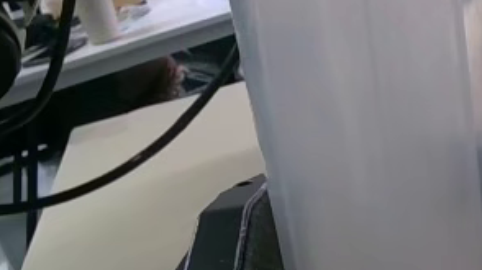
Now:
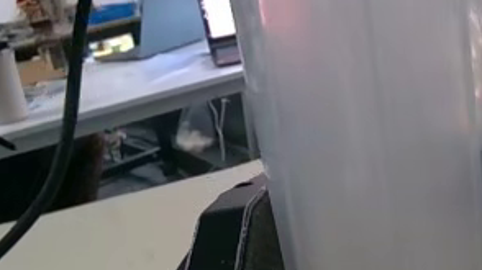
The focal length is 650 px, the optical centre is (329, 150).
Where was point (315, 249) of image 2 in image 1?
moved
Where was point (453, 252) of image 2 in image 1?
moved
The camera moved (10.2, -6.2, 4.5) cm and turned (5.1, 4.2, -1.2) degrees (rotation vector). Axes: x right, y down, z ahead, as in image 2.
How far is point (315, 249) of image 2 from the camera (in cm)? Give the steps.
Match in image 1: it moved, so can't triangulate
Depth ≈ 8.1 cm
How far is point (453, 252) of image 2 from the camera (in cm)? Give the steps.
Match in image 1: it moved, so can't triangulate
Depth ≈ 7.8 cm
